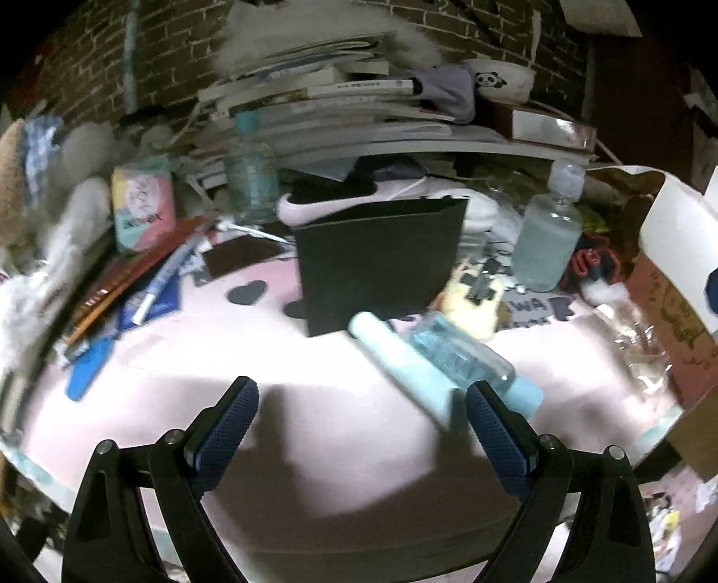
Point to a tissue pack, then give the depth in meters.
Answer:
(142, 206), 0.193 meters

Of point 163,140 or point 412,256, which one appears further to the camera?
point 163,140

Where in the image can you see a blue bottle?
(462, 359)

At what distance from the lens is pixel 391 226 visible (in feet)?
0.40

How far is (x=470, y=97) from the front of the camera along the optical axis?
0.27 m

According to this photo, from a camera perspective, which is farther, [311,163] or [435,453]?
[311,163]

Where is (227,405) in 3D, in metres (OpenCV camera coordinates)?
(-0.046, 0.035, 0.085)

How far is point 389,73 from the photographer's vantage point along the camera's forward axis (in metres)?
0.28

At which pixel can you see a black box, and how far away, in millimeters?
(377,260), 132 millimeters

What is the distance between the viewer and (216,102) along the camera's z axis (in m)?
0.26

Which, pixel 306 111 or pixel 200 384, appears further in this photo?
pixel 306 111

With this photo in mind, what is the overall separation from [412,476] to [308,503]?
0.04m

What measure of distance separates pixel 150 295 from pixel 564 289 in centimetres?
33.5

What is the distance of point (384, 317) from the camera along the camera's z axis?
0.528ft

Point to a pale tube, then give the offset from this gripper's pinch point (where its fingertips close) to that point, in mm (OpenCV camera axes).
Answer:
(400, 363), offset (20, -7, -1)

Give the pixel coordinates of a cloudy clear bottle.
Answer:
(545, 242)

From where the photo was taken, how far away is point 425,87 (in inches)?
9.68

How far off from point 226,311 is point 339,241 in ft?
0.32

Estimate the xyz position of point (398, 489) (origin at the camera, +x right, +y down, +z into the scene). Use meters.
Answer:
(0.016, 0.075, 0.095)

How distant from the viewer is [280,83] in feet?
0.79

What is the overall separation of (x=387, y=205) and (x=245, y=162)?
0.17 metres

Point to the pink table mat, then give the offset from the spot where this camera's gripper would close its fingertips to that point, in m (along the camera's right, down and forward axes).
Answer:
(269,404), offset (-0.042, 0.013, -0.008)

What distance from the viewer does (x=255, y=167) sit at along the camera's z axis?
0.729ft
